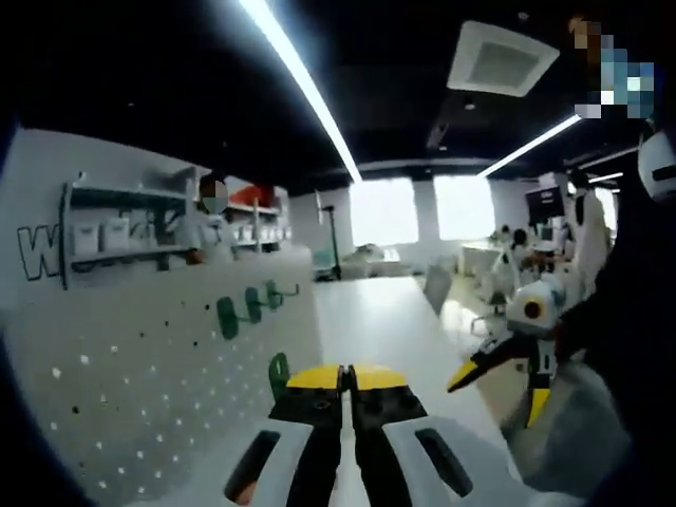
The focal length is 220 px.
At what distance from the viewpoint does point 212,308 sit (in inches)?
7.14

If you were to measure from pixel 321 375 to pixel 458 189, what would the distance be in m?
5.908

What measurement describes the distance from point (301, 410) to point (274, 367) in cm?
25.2

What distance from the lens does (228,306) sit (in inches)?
8.09

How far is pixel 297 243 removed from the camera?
5.090 metres

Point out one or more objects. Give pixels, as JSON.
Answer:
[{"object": "pegboard", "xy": [137, 401]}]

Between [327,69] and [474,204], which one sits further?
[474,204]

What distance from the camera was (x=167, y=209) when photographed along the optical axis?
212.0cm

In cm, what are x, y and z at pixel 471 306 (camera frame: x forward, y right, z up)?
(308.2, 206.6, -76.9)

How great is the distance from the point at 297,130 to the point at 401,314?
3208mm

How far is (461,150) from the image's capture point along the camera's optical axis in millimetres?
3996

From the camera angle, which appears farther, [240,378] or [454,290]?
[454,290]

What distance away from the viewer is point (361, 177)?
5187 millimetres

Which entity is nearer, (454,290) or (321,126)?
(321,126)

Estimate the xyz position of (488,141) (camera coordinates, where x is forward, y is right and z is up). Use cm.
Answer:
(342.8, 303.3, 241.9)

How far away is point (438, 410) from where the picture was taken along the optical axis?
375mm

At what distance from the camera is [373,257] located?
150.96 inches

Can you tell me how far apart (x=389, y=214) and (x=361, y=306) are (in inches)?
167.20
